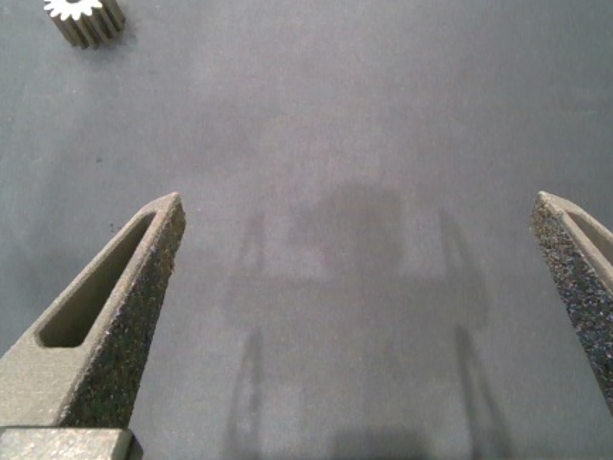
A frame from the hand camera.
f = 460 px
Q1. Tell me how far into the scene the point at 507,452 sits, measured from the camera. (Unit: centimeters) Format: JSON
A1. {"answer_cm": 19.7}

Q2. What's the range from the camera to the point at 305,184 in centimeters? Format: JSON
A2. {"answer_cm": 25.5}

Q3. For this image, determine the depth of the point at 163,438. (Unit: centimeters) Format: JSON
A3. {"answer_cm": 20.9}

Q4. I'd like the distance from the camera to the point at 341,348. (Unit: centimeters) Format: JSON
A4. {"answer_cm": 21.9}

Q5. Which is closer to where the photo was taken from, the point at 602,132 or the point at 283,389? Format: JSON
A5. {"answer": "point at 283,389"}

